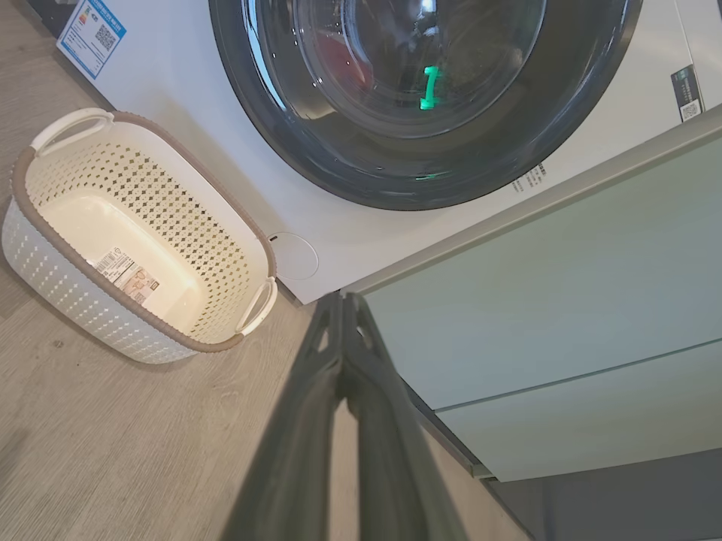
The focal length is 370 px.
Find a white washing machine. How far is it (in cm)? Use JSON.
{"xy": [383, 117], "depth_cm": 53.1}
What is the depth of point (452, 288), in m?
0.690
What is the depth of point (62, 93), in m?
0.580
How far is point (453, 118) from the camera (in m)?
0.510
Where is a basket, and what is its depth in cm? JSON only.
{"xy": [133, 245], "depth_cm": 56.3}
